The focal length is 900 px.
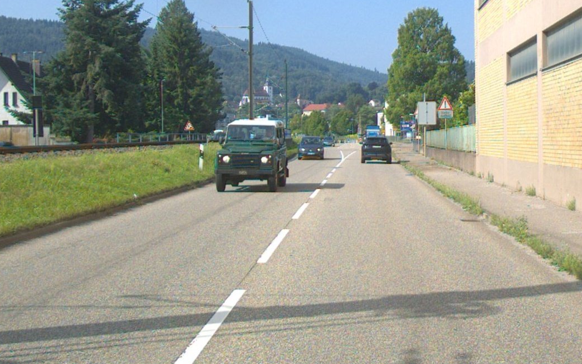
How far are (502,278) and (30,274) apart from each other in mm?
5266

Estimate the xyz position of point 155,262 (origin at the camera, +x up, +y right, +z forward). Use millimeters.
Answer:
(-941, -1650, 11293)

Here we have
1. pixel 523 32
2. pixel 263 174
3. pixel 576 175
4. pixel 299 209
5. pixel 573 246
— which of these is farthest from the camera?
pixel 263 174

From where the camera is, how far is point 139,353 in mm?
6525

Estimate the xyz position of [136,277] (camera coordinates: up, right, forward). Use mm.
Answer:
(-1001, -1695, 10214)

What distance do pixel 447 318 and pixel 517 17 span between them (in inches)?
700

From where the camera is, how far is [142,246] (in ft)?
42.8

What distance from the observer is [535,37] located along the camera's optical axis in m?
21.7

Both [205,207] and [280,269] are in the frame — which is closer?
[280,269]

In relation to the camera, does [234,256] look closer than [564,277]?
No

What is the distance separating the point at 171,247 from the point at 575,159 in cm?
878

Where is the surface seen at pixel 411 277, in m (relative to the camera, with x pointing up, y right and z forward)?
(-1.00, 1.33, 9.83)

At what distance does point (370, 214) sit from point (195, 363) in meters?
12.0

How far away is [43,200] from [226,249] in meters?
5.19

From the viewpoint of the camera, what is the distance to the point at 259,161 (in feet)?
86.7

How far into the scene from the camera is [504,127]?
2642cm

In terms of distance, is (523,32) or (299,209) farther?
(523,32)

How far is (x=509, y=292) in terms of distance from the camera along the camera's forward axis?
29.6ft

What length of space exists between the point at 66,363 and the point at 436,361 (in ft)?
8.31

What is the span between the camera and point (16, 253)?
12367 millimetres

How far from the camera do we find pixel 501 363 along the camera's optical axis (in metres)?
6.17

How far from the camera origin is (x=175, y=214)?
1813 centimetres

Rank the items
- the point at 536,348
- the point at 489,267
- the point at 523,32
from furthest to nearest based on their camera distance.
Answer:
the point at 523,32
the point at 489,267
the point at 536,348
